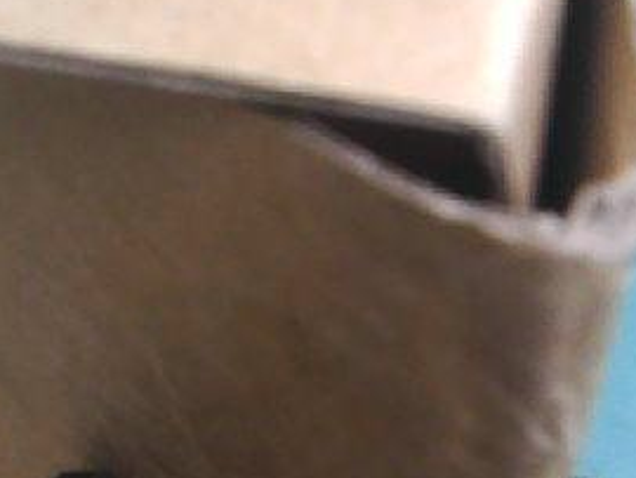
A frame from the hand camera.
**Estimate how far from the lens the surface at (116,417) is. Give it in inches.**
approximately 4.4 in

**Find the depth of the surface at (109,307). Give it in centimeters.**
approximately 9.9 cm

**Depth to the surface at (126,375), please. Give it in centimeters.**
approximately 10.6 cm

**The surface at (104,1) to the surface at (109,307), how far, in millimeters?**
approximately 31 mm

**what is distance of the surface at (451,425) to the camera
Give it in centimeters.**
approximately 8.4 cm

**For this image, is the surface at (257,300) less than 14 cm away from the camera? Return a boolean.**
true

